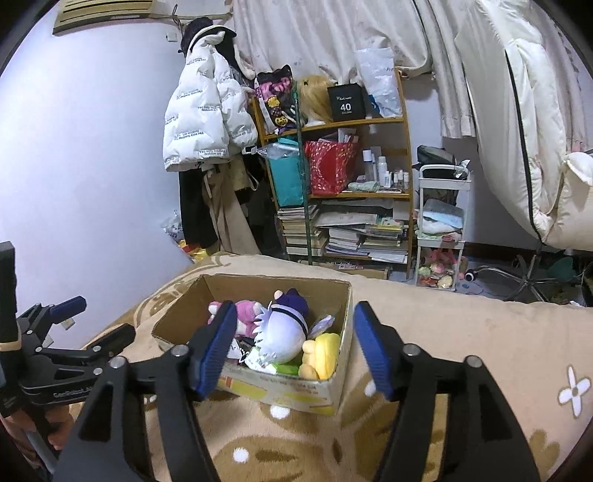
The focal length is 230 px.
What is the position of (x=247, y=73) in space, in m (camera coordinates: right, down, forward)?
(-0.270, -0.983, 1.007)

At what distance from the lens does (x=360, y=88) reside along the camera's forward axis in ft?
2.54

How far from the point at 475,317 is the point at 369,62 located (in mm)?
961

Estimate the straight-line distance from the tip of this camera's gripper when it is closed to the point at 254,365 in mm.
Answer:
158

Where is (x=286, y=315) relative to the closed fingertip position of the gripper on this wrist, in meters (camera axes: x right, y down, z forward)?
(-0.011, 0.041, 0.120)

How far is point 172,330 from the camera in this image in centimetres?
28.9

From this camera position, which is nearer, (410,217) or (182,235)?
(410,217)

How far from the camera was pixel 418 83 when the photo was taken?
79.2cm

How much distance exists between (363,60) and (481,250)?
1161 mm

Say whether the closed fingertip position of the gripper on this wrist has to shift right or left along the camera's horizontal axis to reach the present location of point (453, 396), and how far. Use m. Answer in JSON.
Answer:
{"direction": "right", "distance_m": 0.055}

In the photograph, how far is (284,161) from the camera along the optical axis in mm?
993

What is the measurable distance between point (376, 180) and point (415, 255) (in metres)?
0.40

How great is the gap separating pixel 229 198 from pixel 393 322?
1056 mm

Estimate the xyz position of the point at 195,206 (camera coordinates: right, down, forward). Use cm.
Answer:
(-51.9, -20.9, 110.4)

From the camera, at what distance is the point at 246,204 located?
4.179 feet

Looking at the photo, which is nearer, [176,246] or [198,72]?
[198,72]

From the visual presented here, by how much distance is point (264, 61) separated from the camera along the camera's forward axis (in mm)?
981

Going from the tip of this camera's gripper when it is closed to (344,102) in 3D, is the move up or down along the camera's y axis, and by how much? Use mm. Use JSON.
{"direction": "up", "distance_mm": 645}

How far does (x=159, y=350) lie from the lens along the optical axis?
0.35 m

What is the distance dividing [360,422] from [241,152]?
112.0 cm

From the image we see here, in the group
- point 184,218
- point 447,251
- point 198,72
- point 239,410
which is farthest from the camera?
point 184,218

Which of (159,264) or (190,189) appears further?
(159,264)

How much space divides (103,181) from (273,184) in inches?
37.32

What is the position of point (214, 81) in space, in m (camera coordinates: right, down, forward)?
(-0.383, -0.782, 0.825)

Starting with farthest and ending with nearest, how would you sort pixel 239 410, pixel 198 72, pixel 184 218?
pixel 184 218 → pixel 198 72 → pixel 239 410

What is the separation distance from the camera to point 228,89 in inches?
34.12

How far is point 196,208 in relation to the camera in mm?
1112
